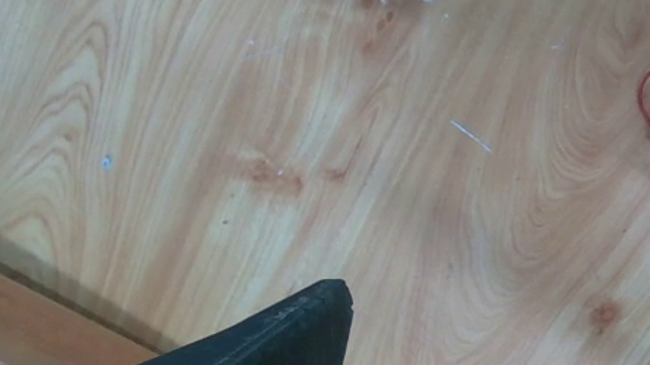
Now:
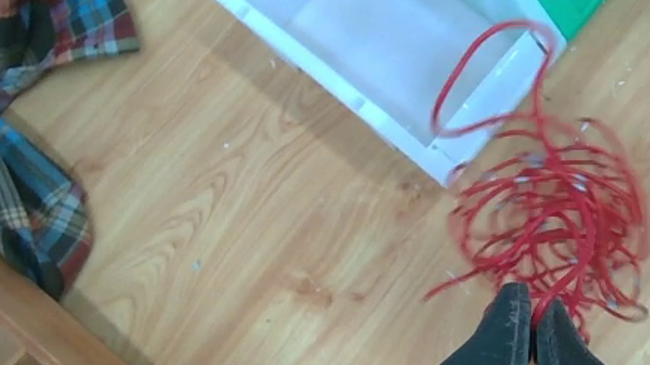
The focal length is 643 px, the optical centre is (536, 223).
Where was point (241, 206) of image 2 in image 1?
[140, 69]
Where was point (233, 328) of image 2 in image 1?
[183, 237]
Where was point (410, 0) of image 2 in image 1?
out of view
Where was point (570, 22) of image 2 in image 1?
out of view
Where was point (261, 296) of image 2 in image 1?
[207, 190]
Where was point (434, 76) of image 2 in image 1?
out of view
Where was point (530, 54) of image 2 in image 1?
out of view
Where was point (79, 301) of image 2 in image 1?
out of view
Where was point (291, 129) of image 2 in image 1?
out of view
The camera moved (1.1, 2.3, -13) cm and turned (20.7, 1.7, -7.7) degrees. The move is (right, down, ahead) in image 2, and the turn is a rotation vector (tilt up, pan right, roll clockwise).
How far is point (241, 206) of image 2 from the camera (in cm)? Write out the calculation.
Same point in image 1: (140, 69)
Lens distortion: small
Corrected for the turn = (140, 69) rotated by (-20.7, -1.7, 7.7) degrees = (136, 251)
Shift in x = 136 - 241 = -105 px
Pixels from centre = 136 - 536 = -400 px
Depth = (focal length * move right - pixels from centre * move ahead) / shift = (643 * 1.1 - (-400) * (-13)) / (-105) = (707.3 - 5200) / (-105) = -4492.7 / (-105) = 42.8 cm
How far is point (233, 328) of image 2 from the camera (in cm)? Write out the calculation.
Same point in image 1: (183, 237)
Lens distortion: small
Corrected for the turn = (183, 237) rotated by (-20.7, -1.7, 7.7) degrees = (119, 429)
Shift in x = 119 - 233 = -114 px
Pixels from centre = 119 - 536 = -417 px
Depth = (focal length * move right - pixels from centre * move ahead) / shift = (643 * 1.1 - (-417) * (-13)) / (-114) = (707.3 - 5421) / (-114) = -4713.7 / (-114) = 41.3 cm
